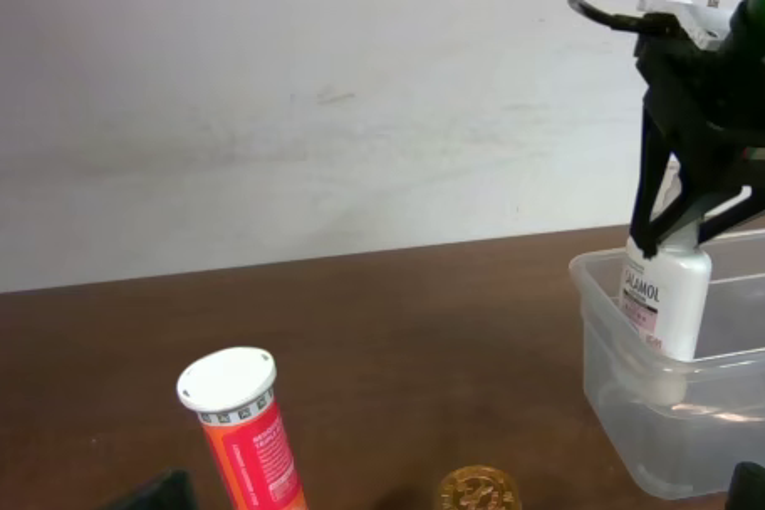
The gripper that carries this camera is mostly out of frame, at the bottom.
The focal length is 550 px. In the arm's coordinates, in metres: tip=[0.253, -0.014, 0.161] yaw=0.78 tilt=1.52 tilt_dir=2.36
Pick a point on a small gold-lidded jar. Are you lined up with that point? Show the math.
Small gold-lidded jar: at (477, 497)
Going straight down, the gripper lands: below the image
Offset right in the image ~ -0.002 m
Offset up in the image ~ 0.106 m
Image right, in the arm's axes = (cos(yaw), sin(yaw)) = (cos(0.78), sin(0.78)) = (0.711, 0.703)
Image up, in the arm's axes = (-sin(yaw), cos(yaw)) = (-0.703, 0.711)
Move = offset right * image right + offset up * image up = -0.002 * (0.711, 0.703) + 0.106 * (-0.703, 0.711) = (-0.076, 0.074) m
Goal = tip + move = (0.253, -0.014) + (-0.076, 0.074) = (0.177, 0.060) m
Distance to move = sqrt((-0.076)**2 + 0.074**2) = 0.106 m
Lined up (within 0.02 m)? 0.106 >= 0.02, so no
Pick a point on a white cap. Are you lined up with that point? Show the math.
White cap: at (227, 378)
Going straight down, the gripper lands: below the image
Offset right in the image ~ -0.088 m
Offset up in the image ~ 0.091 m
Image right, in the arm's axes = (cos(yaw), sin(yaw)) = (cos(0.78), sin(0.78)) = (0.711, 0.703)
Image up, in the arm's axes = (-sin(yaw), cos(yaw)) = (-0.703, 0.711)
Move = offset right * image right + offset up * image up = -0.088 * (0.711, 0.703) + 0.091 * (-0.703, 0.711) = (-0.127, 0.003) m
Goal = tip + move = (0.253, -0.014) + (-0.127, 0.003) = (0.126, -0.011) m
Distance to move = sqrt((-0.127)**2 + 0.003**2) = 0.127 m
Lined up (within 0.02 m)? 0.127 >= 0.02, so no
